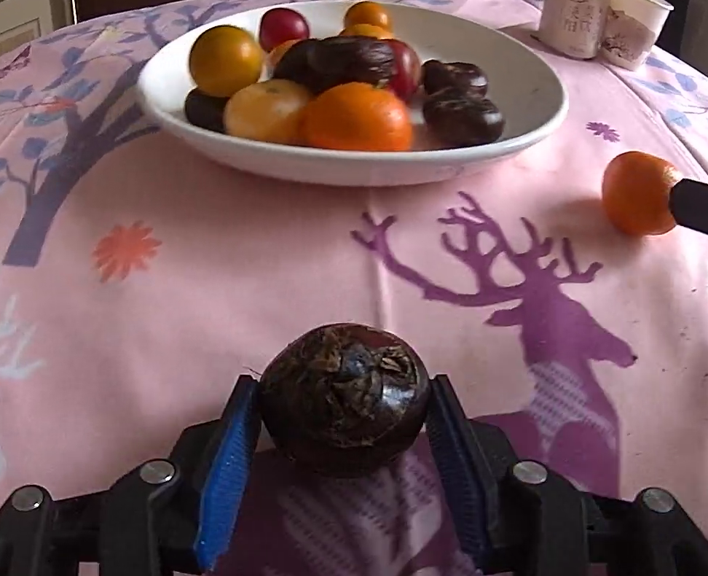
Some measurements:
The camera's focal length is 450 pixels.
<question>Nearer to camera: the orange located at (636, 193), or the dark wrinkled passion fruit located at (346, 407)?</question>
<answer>the dark wrinkled passion fruit</answer>
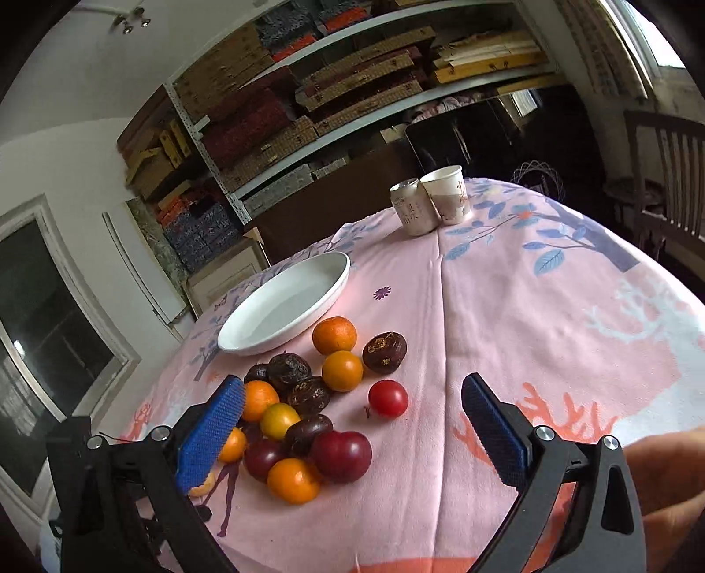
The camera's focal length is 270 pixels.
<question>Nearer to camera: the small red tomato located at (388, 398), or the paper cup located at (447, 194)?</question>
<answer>the small red tomato</answer>
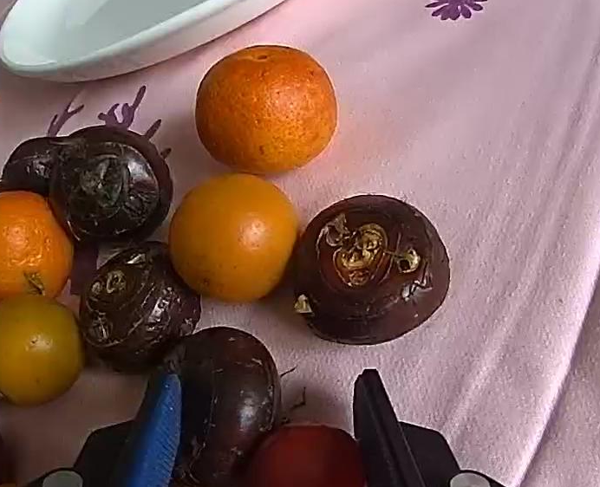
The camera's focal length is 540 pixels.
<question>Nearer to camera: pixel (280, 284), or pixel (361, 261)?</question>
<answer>pixel (361, 261)</answer>
